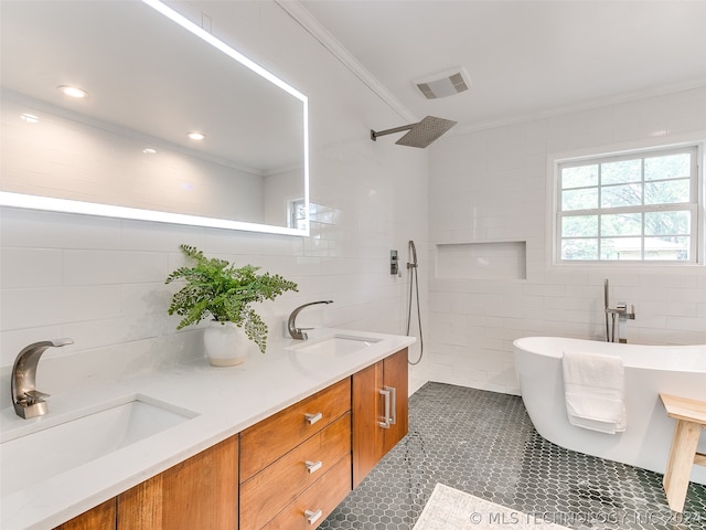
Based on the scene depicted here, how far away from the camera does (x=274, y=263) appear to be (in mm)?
1850

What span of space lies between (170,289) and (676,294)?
351 centimetres

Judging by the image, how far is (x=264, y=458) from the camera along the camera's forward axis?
3.23 feet

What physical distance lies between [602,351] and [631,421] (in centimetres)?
77

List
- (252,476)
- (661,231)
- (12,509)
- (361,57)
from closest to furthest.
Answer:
(12,509) → (252,476) → (361,57) → (661,231)

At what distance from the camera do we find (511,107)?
3.18 m

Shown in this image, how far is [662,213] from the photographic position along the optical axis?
296cm

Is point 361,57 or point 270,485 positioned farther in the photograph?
point 361,57

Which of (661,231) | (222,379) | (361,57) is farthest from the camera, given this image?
(661,231)

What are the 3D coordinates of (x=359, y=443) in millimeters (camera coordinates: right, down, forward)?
(24, 711, 1434)

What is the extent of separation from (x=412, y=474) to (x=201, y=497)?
1642mm

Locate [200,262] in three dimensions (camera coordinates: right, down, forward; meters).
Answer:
(-0.60, -0.01, 1.40)

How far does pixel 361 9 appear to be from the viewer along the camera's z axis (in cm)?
199

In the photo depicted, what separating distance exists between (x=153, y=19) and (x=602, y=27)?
95.2 inches

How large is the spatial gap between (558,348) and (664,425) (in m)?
0.91

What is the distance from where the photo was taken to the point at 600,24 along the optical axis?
2117 mm

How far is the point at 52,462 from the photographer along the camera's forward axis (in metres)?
0.87

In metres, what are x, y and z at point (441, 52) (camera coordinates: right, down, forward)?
(0.59, -1.41, 2.38)

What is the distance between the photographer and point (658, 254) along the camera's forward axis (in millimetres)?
2955

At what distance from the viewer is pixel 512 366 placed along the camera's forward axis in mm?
3375

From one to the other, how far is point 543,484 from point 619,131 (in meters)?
2.78

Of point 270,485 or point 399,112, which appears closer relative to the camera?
point 270,485

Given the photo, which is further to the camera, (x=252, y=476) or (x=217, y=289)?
(x=217, y=289)
